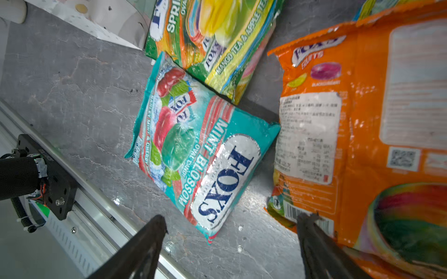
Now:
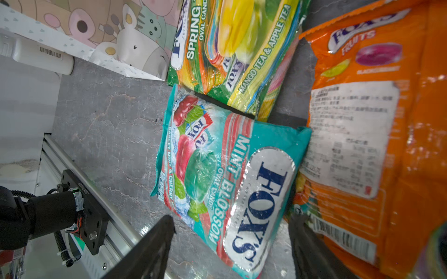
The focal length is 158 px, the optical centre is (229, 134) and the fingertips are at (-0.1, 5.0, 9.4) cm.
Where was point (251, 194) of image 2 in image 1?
[221, 170]
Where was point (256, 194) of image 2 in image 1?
[225, 171]
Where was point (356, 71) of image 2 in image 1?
[311, 83]
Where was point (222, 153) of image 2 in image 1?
[201, 132]
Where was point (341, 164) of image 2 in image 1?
[305, 159]
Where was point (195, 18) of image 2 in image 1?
out of view
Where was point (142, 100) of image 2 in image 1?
[115, 67]
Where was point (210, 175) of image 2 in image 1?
[187, 149]
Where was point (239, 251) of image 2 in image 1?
[203, 213]
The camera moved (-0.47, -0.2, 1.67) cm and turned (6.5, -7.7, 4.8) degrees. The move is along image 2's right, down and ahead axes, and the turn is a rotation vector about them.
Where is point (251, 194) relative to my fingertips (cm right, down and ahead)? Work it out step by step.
In image 1: (221, 170)
Lens distortion: small, but non-square pixels can throw off triangulation
Depth: about 10.6 cm
Right of the camera: about 1.5 cm
Down from the camera: about 3.8 cm
From the fingertips = (right, down, depth) - fingertips = (1.5, 3.8, 10.6) - (-0.1, 5.0, 9.4) = (1.6, -1.2, 1.2) cm
Would the fingertips close on that exact spot? no
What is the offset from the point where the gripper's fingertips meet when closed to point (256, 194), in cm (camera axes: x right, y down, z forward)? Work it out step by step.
In image 1: (225, 171)
Lens distortion: small, but non-square pixels can throw off triangulation
Depth: about 10.4 cm
Right of the camera: about 1.8 cm
Down from the camera: about 3.8 cm
From the fingertips = (right, down, depth) - fingertips = (1.8, 3.8, 10.4) - (-0.1, 5.0, 9.4) = (1.9, -1.2, 1.0) cm
Would the fingertips close on that exact spot? maybe
